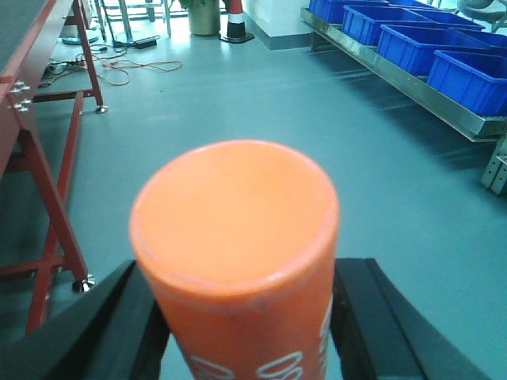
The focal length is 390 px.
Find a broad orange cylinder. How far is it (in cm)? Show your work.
Pixel: (235, 229)
Edges: (136, 259), (334, 259)
Size in pixels = 334 − 136 = 198 px
True size ≈ 4.1 cm
Depth = focal length × true size / size in pixels = 390 × 4.1 / 198 = 8.1 cm
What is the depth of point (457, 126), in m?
1.82
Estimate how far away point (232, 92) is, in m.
2.87
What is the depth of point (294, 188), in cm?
8.9
